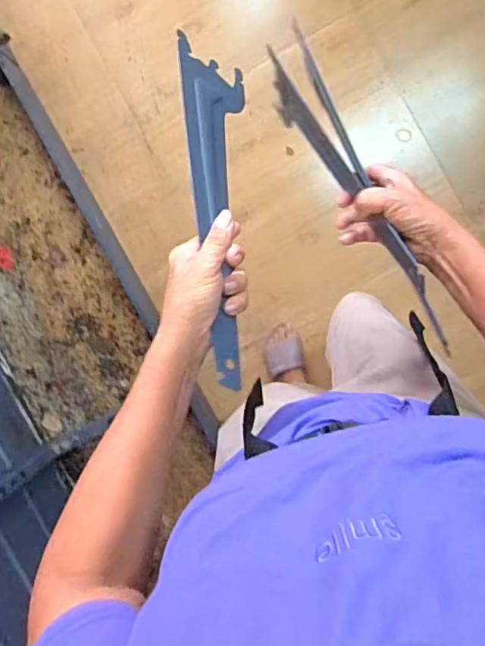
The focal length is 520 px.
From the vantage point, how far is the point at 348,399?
0.47m

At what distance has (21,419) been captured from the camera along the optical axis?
117.9cm

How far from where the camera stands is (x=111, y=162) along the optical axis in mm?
1238

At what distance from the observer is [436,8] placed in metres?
1.12

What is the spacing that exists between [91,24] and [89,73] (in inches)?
4.67

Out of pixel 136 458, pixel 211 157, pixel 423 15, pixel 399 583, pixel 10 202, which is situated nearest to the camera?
pixel 399 583

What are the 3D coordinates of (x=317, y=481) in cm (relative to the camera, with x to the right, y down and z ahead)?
(4.4, 9.2, 31.0)

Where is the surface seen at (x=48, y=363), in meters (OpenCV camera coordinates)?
(-0.479, 0.099, 1.300)

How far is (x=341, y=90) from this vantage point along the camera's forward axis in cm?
120.2

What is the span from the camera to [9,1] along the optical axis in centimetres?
121.2

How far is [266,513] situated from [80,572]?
0.474 ft

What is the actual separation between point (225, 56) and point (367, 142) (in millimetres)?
387

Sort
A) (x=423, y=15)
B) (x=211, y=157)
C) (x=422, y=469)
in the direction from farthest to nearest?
(x=423, y=15), (x=211, y=157), (x=422, y=469)

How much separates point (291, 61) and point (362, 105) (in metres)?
0.20

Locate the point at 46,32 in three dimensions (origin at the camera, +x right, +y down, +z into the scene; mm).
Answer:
(-474, -704, 1225)

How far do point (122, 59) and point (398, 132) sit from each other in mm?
683

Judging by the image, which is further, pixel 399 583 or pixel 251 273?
pixel 251 273

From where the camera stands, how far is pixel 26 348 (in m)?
1.30

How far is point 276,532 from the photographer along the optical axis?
0.28 m

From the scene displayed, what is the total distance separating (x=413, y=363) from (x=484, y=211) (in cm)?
71.7

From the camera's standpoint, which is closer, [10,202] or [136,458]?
[136,458]

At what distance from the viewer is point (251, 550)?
0.28 metres

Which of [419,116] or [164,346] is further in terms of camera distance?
[419,116]
